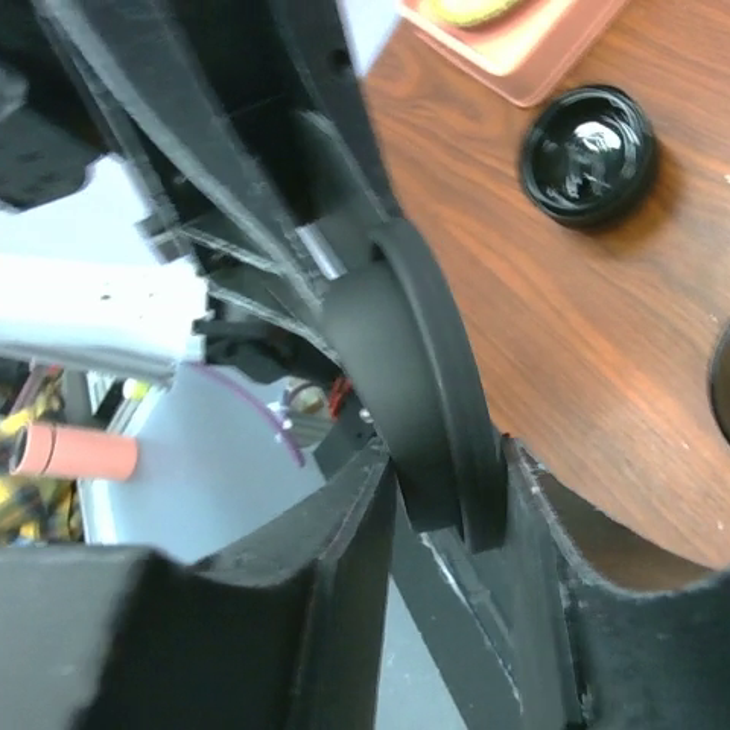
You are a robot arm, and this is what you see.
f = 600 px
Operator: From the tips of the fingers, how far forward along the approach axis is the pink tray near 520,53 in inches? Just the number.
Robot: 16.1
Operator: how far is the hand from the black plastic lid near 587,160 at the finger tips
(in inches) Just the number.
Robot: 12.2
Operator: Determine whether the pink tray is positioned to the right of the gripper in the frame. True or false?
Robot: True
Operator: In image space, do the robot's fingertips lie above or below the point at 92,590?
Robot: Above
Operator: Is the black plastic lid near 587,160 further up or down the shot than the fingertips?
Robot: Up
